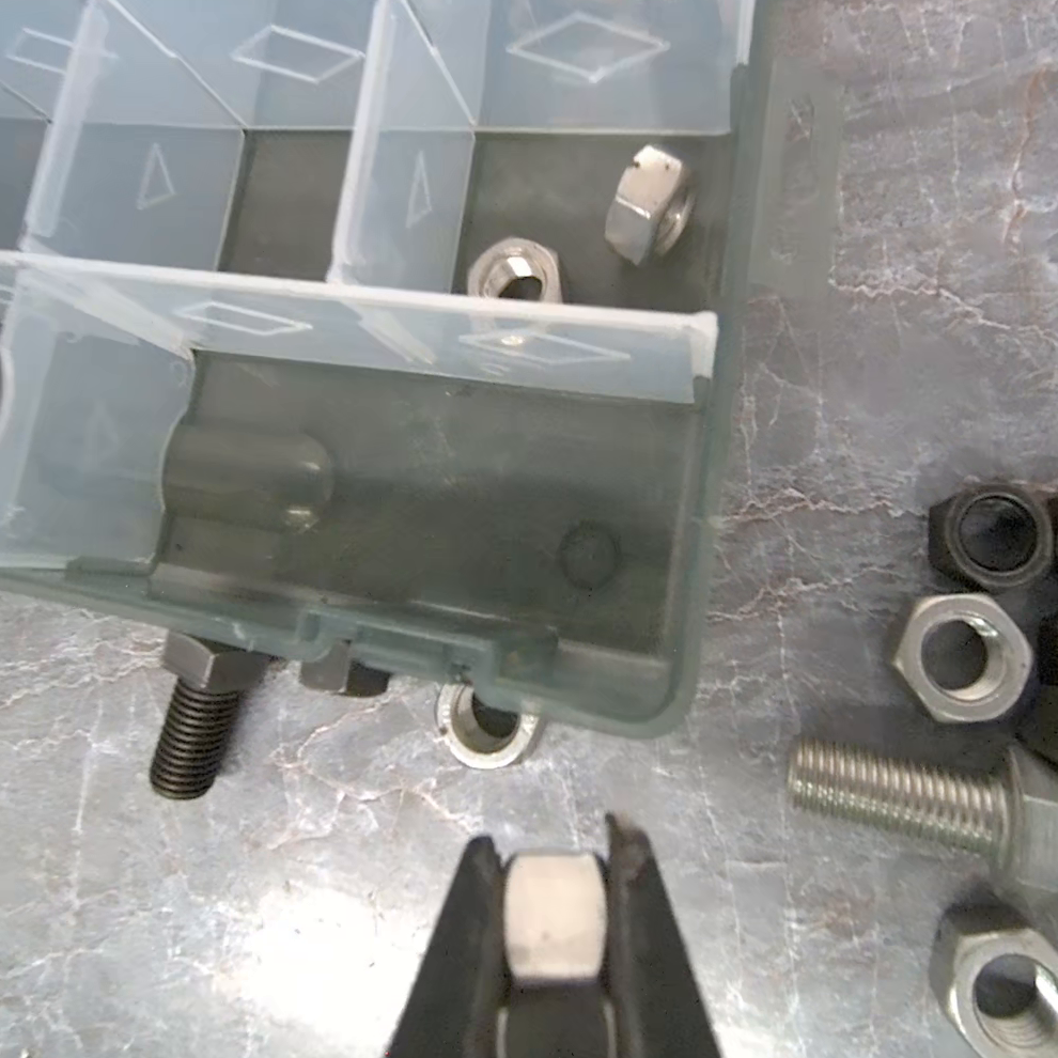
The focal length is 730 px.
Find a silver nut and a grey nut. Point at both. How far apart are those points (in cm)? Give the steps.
Silver nut: at (1009, 989), depth ≈ 14.5 cm
Grey nut: at (652, 196), depth ≈ 16.0 cm
Gap across the image ≈ 16.8 cm
Depth gap = 16.0 − 14.5 = 1.5 cm
Distance = √(gap across the image² + depth gap²) = √(16.8² + 1.5²) = 16.9 cm
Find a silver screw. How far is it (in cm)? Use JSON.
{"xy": [1009, 815], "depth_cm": 13.5}
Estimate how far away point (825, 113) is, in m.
0.182
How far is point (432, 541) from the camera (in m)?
0.185
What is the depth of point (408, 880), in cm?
17.4
